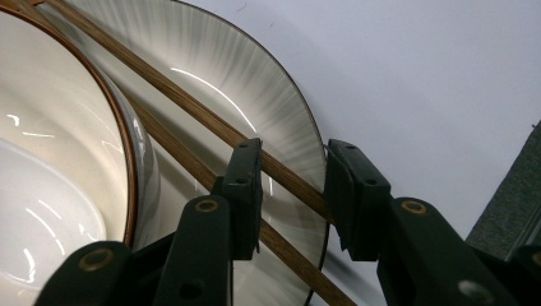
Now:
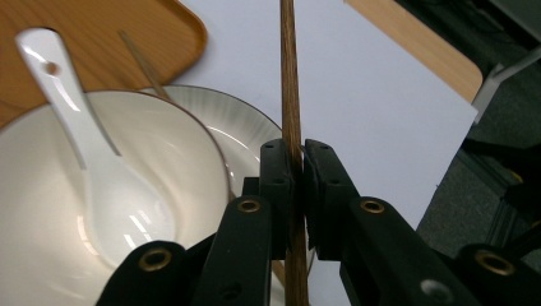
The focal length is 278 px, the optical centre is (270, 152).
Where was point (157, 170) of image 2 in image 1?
[78, 134]
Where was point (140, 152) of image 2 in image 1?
[44, 109]
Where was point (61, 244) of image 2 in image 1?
out of view
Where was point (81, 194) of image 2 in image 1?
out of view
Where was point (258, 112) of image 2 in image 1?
[231, 30]
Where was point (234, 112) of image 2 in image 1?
[194, 34]
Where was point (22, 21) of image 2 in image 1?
out of view
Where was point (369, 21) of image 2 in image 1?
out of view
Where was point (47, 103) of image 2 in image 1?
out of view
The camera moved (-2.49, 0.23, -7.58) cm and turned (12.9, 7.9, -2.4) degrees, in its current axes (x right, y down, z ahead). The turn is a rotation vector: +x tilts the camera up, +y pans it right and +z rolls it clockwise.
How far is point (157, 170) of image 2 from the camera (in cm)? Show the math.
Match in image 1: (78, 134)
Lens distortion: small
Without the rotation = (78, 134) rotated by (-12.9, -7.9, 2.4) degrees = (13, 189)
Disparity in x = 13 - 157 = -144 px
Pixels from centre = 13 - 270 = -257 px
Depth = (focal length * move right - pixels from centre * move ahead) / disparity = (278 * (-2.49) - (-257) * (-7.58)) / (-144) = (-692.22 - 1948.06) / (-144) = -2640.28 / (-144) = 18.3 cm
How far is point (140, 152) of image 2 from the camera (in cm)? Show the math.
Match in image 1: (44, 109)
Lens distortion: small
Without the rotation = (44, 109) rotated by (-12.9, -7.9, 2.4) degrees = (-23, 159)
Disparity in x = -23 - 140 = -163 px
Pixels from centre = -23 - 270 = -293 px
Depth = (focal length * move right - pixels from centre * move ahead) / disparity = (278 * (-2.49) - (-293) * (-7.58)) / (-163) = (-692.22 - 2220.94) / (-163) = -2913.16 / (-163) = 17.9 cm
